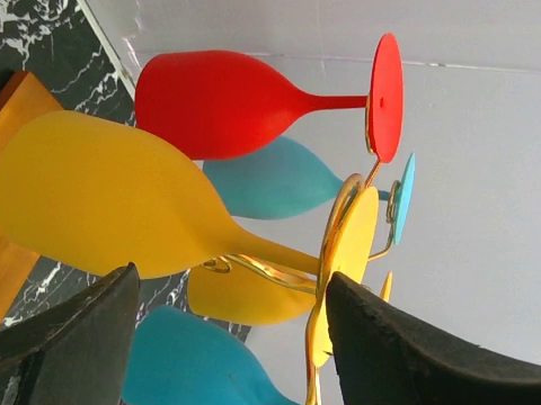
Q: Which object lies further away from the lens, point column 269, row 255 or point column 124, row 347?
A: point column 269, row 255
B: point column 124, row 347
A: A
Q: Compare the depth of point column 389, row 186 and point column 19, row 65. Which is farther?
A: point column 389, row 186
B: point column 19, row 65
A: A
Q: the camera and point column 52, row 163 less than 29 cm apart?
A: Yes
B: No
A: A
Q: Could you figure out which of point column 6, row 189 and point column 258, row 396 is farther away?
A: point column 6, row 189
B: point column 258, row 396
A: B
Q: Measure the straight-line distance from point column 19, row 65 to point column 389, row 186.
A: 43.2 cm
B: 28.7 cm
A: A
